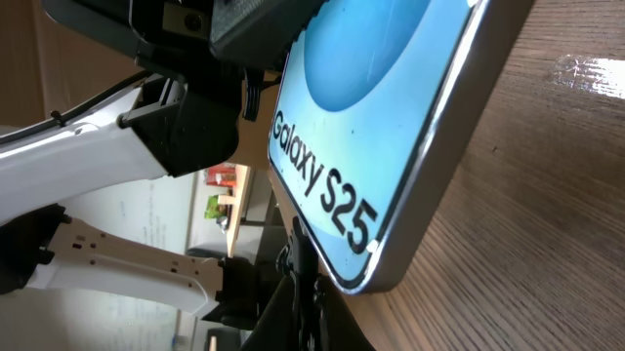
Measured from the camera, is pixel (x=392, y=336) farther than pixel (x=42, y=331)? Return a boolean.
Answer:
False
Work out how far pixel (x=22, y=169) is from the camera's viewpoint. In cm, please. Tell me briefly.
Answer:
The distance from the camera to pixel (x=22, y=169) is 22.9 centimetres.
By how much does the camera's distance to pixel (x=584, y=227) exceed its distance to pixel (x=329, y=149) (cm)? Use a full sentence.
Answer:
In this image, pixel (x=584, y=227) is behind pixel (x=329, y=149) by roughly 10.7 centimetres.
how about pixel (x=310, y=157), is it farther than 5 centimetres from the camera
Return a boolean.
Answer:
True
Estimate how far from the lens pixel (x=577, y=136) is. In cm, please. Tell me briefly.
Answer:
The photo places pixel (x=577, y=136) at a depth of 17.7 centimetres.
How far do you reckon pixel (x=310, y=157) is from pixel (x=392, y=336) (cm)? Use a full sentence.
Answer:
The vector from pixel (x=310, y=157) to pixel (x=392, y=336) has a length of 29.9 centimetres.
